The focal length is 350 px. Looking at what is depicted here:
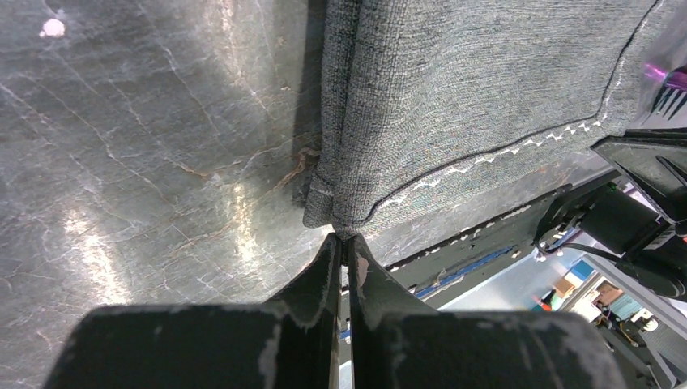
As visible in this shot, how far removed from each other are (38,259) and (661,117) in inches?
21.21

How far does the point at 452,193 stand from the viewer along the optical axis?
19.1 centimetres

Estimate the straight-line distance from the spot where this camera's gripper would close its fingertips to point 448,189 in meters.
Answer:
0.07

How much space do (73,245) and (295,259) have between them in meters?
0.09

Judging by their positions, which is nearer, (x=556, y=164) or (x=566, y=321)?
(x=566, y=321)

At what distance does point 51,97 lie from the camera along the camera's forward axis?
0.270ft

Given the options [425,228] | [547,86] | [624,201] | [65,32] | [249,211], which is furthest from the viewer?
[624,201]

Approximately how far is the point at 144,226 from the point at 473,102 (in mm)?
147

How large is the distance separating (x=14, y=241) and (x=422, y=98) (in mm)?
138

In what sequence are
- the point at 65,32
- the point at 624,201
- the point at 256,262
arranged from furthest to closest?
the point at 624,201 → the point at 256,262 → the point at 65,32

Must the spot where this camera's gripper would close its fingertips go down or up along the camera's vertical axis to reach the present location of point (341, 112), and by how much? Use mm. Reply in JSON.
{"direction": "up", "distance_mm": 48}

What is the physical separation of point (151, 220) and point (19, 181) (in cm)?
3.6

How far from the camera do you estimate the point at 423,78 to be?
0.12 metres

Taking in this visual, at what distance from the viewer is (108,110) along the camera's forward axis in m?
0.09

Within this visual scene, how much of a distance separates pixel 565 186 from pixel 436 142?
10.55 inches

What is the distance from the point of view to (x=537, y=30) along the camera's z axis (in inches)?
6.40

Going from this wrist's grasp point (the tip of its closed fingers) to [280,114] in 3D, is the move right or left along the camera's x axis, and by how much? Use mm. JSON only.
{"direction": "left", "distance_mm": 22}

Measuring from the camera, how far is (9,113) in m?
0.08

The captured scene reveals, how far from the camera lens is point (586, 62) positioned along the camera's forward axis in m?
0.20

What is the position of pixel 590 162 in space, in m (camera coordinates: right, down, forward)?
(0.249, -0.034, 0.358)

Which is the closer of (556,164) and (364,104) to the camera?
(364,104)

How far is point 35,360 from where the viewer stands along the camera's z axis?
5.02 inches

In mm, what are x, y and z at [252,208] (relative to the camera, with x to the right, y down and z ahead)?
(-39, 5, 140)

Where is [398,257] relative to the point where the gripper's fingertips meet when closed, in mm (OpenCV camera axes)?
(36, 24, 93)

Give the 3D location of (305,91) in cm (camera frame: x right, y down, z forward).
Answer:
(-1.5, -3.5, 12.0)

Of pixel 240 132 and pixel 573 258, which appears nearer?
pixel 240 132

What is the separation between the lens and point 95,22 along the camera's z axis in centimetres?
7.8
